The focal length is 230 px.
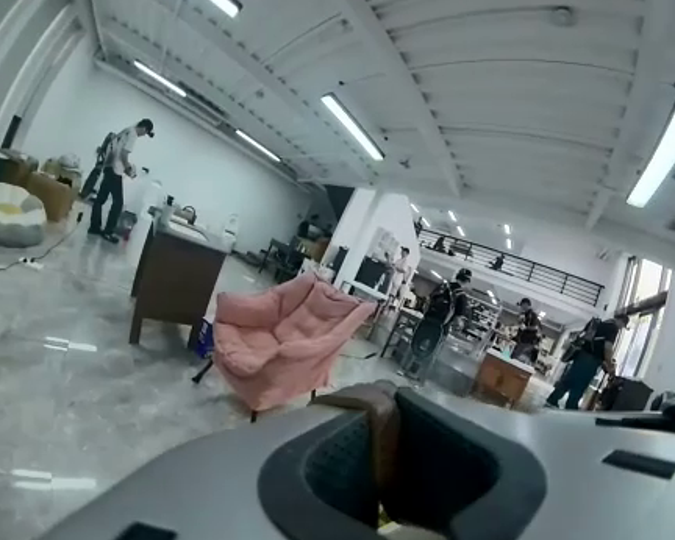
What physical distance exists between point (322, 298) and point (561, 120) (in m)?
2.436

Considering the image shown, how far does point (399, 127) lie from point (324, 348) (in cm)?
281.7

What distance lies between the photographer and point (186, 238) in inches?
53.64

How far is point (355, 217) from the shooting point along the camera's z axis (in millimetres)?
4906

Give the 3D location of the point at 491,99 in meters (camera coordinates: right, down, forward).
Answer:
(1.271, -1.550, 1.524)

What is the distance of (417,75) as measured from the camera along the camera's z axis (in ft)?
5.741

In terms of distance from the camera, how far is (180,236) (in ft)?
4.366

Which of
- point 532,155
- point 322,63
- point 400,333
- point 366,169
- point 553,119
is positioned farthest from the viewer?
point 366,169

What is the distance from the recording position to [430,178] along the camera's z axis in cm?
349.1

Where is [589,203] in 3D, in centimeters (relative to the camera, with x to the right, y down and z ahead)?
(289.7, -84.0, 174.3)

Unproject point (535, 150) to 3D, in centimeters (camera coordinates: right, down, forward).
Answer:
(192.8, -126.2, 170.9)

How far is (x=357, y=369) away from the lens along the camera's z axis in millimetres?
2429

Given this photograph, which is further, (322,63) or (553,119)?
(322,63)

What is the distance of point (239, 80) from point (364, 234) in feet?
10.980

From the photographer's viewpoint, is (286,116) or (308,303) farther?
(286,116)

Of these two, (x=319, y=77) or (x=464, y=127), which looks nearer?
(x=464, y=127)

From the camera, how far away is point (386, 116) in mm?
2577

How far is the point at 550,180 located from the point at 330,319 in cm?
281.2

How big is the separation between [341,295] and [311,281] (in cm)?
25.7

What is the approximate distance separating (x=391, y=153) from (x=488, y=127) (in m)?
1.734

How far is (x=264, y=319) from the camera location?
4.632 feet

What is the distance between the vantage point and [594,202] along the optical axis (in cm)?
160.7

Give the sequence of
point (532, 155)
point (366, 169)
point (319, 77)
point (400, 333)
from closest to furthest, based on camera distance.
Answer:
point (532, 155) → point (319, 77) → point (400, 333) → point (366, 169)
